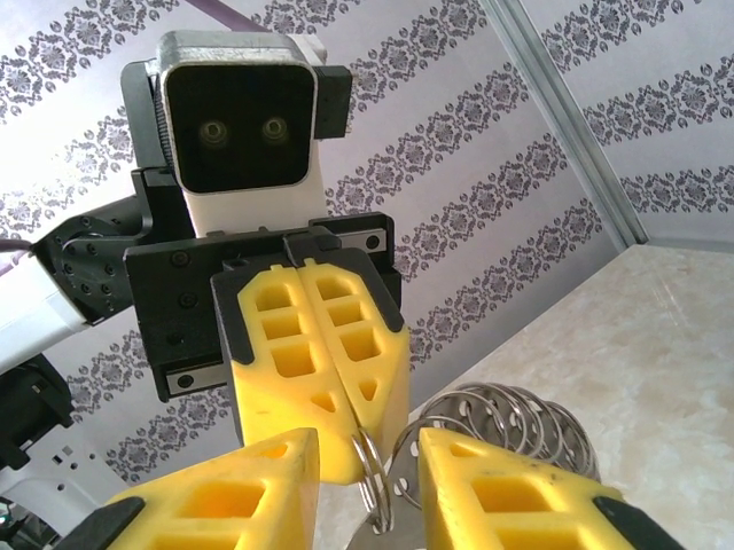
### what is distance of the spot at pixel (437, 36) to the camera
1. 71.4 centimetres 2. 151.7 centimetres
1

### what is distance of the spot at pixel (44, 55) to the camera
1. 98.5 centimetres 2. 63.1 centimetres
2

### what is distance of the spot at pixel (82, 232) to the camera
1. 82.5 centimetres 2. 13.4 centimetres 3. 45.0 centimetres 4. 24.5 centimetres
4

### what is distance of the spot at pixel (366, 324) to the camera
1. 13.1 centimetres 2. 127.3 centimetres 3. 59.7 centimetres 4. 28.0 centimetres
1

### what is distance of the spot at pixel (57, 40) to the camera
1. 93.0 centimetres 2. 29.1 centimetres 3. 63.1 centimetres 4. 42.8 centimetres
3

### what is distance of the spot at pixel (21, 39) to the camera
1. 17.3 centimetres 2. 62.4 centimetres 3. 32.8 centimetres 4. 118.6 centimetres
2

